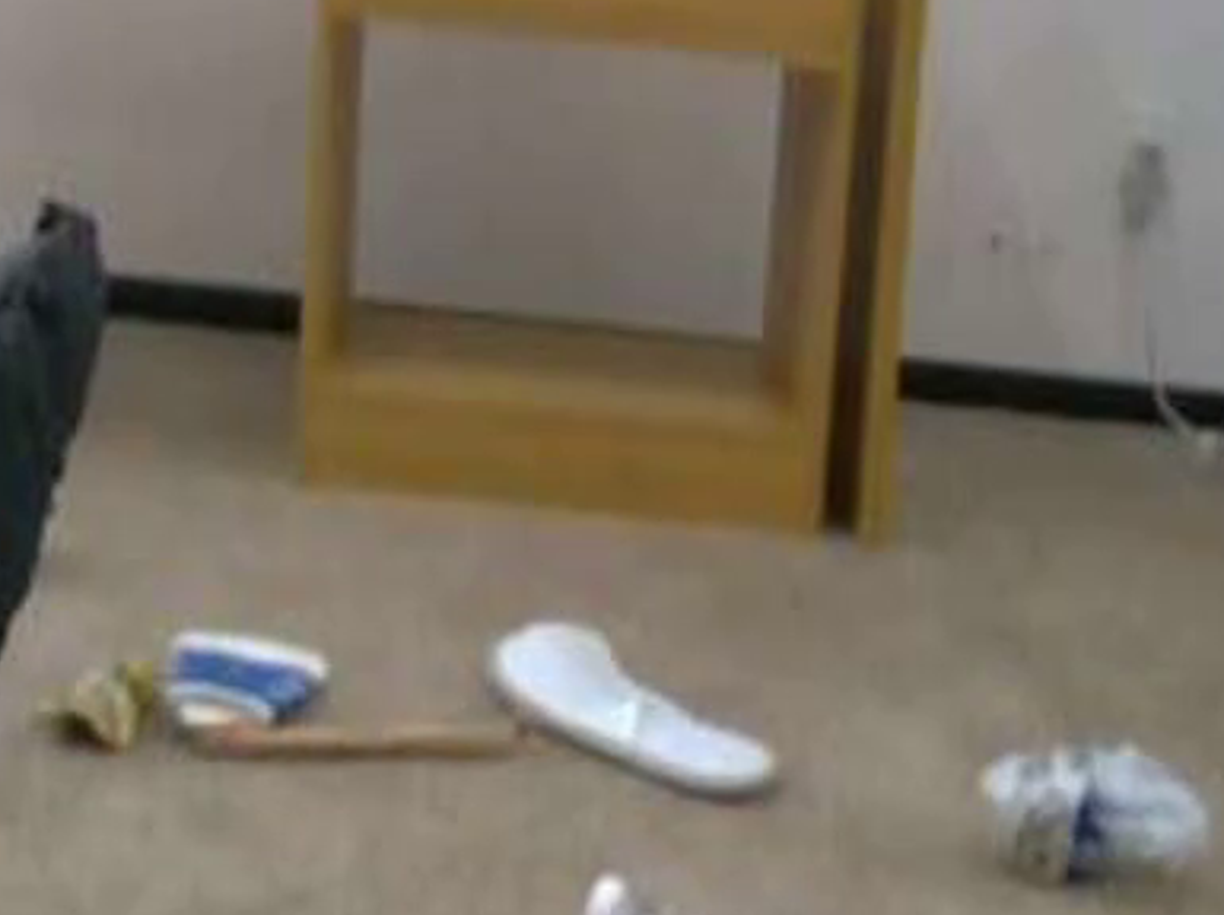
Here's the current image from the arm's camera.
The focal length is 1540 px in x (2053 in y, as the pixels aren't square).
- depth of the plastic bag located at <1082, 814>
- Somewhere near 1.054 m.
